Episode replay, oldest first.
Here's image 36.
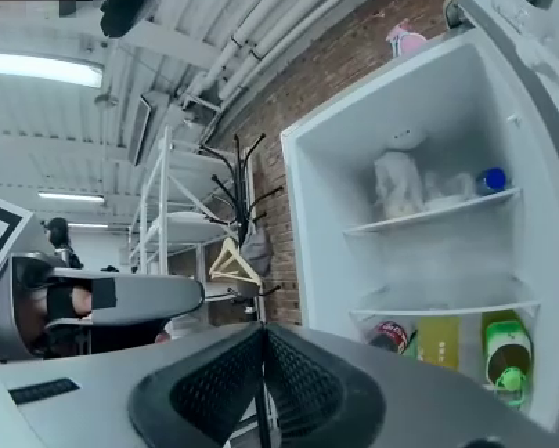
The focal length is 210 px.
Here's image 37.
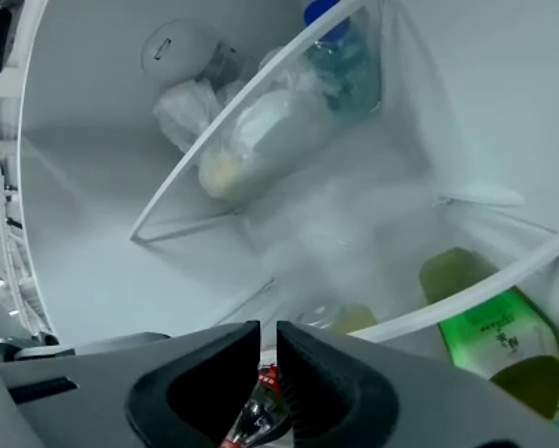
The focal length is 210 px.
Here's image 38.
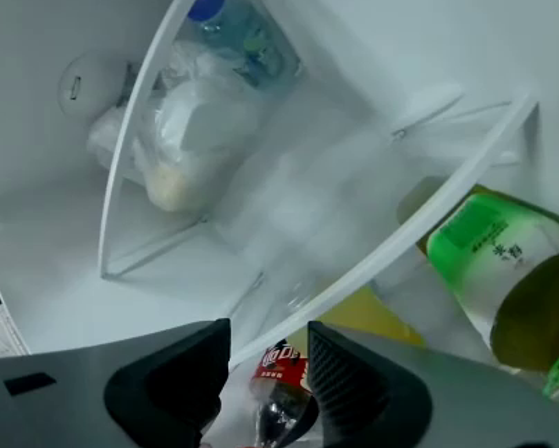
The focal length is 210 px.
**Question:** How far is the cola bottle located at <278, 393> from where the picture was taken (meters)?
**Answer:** It's about 0.225 m away.

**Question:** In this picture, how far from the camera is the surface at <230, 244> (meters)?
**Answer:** It's roughly 0.495 m from the lens.

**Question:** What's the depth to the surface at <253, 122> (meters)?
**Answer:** Somewhere near 0.345 m.

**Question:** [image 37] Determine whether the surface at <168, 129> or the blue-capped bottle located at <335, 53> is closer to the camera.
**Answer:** The blue-capped bottle located at <335, 53> is in front.

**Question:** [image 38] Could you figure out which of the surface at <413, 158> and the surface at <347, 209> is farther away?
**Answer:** The surface at <347, 209>.

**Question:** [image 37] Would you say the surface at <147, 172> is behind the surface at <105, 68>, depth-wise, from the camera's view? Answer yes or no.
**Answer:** Yes

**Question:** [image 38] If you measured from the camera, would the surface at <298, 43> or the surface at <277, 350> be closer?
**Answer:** Pretty sure it's the surface at <298, 43>.

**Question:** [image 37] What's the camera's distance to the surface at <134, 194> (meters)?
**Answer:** Its depth is about 0.323 m.

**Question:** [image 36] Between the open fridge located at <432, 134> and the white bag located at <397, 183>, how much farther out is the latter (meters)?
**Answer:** Around 0.108 m deeper.

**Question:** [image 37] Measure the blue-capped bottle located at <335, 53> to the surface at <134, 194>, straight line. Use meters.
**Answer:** I'd say 0.373 m.

